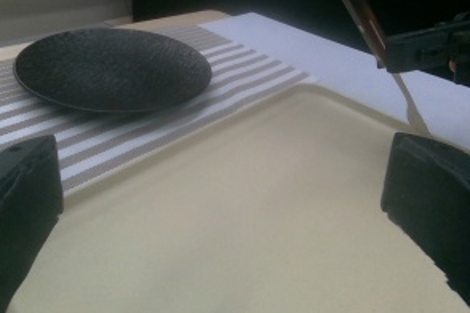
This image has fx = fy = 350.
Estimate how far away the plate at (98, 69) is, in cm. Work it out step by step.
Actual size ~ 20.1 cm
Edges: (15, 70), (210, 70)
Size in the image = 210 - 15 = 195 px
Distance from the camera = focal length * actual size / size in the image = 350 * 20.1 / 195 = 36.1 cm
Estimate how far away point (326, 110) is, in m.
0.379
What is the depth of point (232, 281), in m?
0.200
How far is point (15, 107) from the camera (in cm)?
32.4
